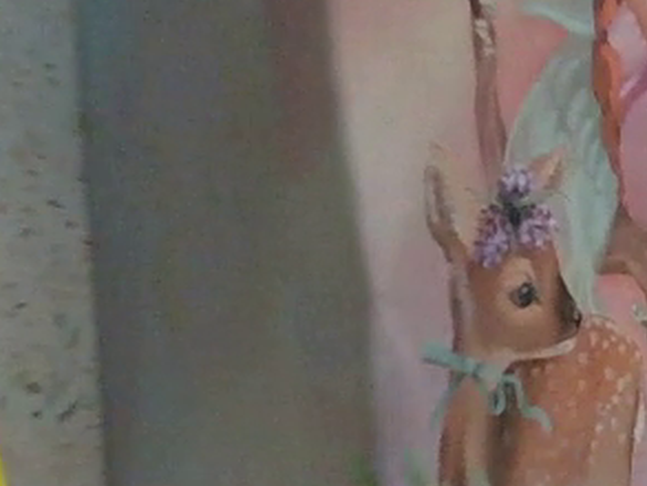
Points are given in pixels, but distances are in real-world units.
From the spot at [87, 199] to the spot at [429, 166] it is 86 millimeters.
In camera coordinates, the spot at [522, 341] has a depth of 122 millimeters.
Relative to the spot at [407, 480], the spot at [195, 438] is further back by 34 millimeters.
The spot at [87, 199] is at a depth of 174 millimeters.
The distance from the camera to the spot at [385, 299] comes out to 107 millimeters.
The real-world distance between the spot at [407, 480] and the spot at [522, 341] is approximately 27 millimeters.
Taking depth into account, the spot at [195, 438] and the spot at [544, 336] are 57 millimeters apart.
